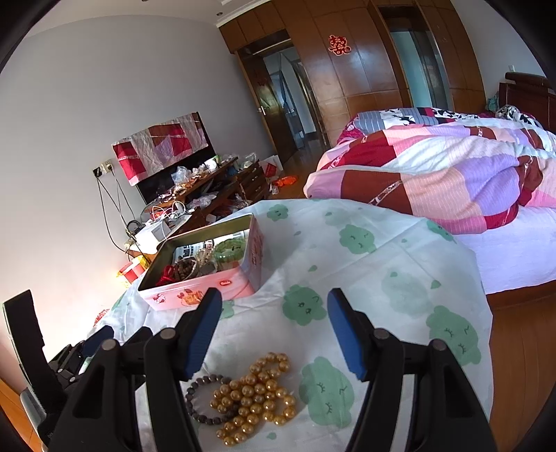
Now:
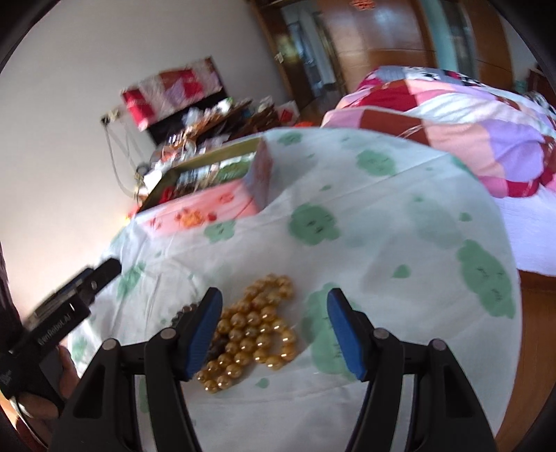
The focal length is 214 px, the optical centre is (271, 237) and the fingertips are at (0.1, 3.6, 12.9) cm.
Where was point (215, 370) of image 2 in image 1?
[232, 428]
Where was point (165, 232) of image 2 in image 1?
[168, 306]
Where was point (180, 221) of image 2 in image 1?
[182, 299]
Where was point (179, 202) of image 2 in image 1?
[181, 284]
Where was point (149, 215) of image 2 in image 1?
[152, 293]
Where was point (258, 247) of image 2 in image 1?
[256, 326]
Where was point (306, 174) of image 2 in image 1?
[295, 254]
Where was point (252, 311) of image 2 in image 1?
[258, 383]
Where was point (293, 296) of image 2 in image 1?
[290, 369]
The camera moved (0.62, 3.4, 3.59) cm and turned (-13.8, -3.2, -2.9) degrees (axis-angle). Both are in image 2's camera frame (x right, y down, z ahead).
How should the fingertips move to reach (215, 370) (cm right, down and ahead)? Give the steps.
Match in image 1: (232, 428)
Lens distortion: too large to triangulate
Estimated depth ≈ 12.4 cm
Right of the camera ≈ -3.8 cm
Down from the camera ≈ 9.3 cm
From the fingertips = (right, down, depth) − fingertips = (-3.8, 9.3, 12.4) − (0.1, 3.6, 12.9) = (-3.9, 5.7, -0.5) cm
Between the fingers? no
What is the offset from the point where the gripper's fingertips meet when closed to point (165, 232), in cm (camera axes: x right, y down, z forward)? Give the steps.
Match in image 1: (168, 306)
Lens distortion: too large to triangulate
Estimated depth ≈ 28.4 cm
Right of the camera ≈ -15.3 cm
Down from the camera ≈ -0.7 cm
From the fingertips = (right, down, depth) − fingertips = (-15.3, -0.7, 28.4) − (0.1, 3.6, 12.9) = (-15.4, -4.3, 15.5) cm
Between the fingers? no
